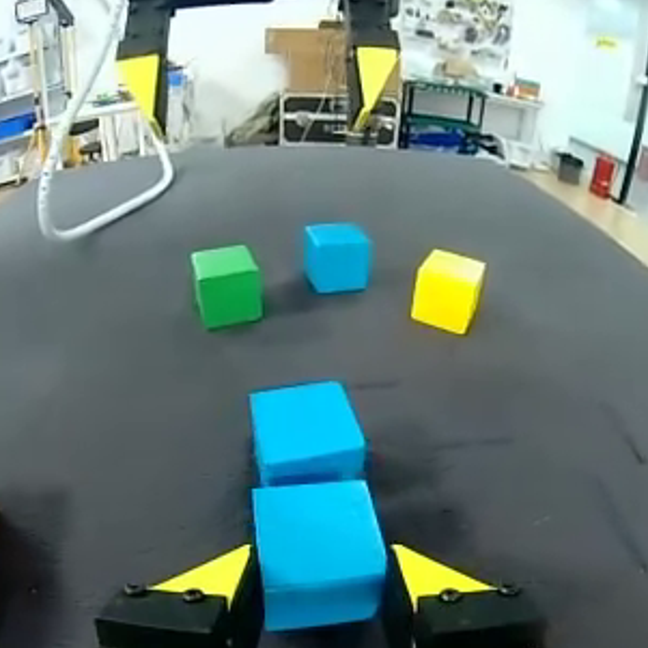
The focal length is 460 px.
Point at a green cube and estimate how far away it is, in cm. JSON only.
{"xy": [227, 274], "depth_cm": 20.6}
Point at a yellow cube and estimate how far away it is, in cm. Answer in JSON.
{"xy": [446, 278], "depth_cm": 21.7}
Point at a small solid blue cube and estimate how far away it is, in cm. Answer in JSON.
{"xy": [336, 246], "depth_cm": 23.6}
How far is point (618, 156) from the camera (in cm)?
364.8
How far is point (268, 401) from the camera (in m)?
0.141
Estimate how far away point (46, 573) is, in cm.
11.6
